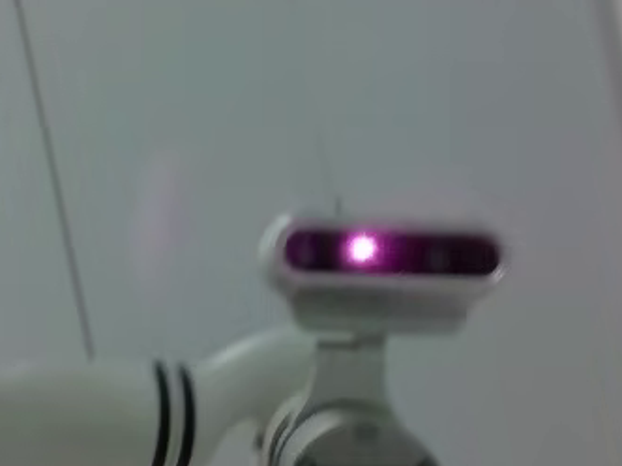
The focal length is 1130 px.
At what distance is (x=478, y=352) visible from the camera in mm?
1290

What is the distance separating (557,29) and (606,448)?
0.464 meters

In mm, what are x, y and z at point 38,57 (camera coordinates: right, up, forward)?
(-328, 212, 1346)

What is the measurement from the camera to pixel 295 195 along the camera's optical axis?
131.5cm

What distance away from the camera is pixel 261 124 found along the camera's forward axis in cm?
131.8

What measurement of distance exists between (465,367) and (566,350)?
11.1 cm

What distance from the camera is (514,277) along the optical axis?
1282 millimetres

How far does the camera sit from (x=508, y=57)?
1280mm

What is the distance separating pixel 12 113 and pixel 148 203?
0.202 meters

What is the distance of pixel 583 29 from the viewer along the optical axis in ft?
4.179

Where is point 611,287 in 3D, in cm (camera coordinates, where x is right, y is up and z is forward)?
(32.7, -5.9, 126.7)

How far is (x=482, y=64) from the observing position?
1.284 meters

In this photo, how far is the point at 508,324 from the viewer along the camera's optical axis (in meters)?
1.284

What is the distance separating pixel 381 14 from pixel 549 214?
0.965ft

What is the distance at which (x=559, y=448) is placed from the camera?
1280mm

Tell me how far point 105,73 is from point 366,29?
1.027 ft

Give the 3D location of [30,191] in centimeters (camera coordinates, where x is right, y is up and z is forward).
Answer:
(-33.8, 5.0, 135.2)

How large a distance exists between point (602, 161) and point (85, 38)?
612 millimetres
